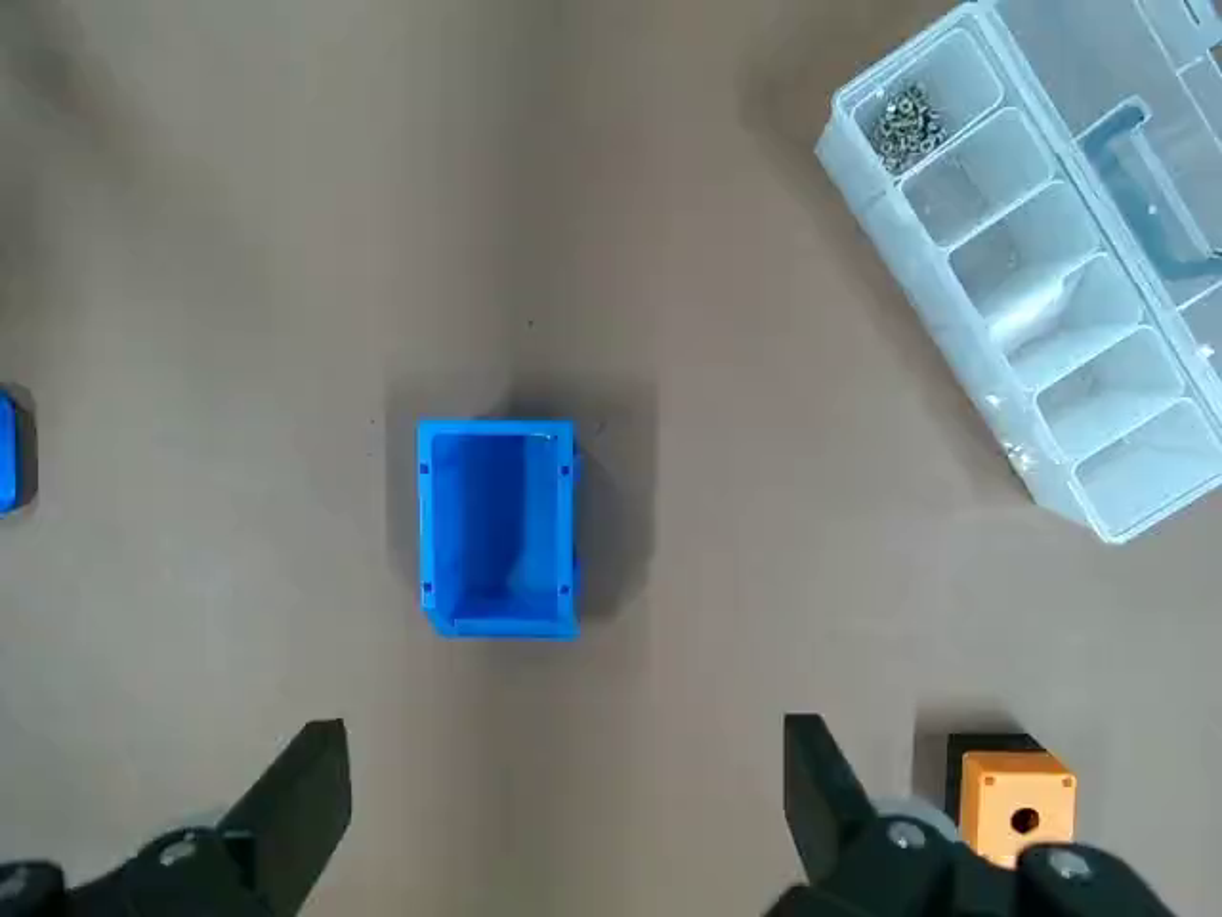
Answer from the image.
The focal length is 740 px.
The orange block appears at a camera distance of 22 inches.
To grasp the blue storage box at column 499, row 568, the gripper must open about 4 inches.
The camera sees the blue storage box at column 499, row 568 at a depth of 24 inches.
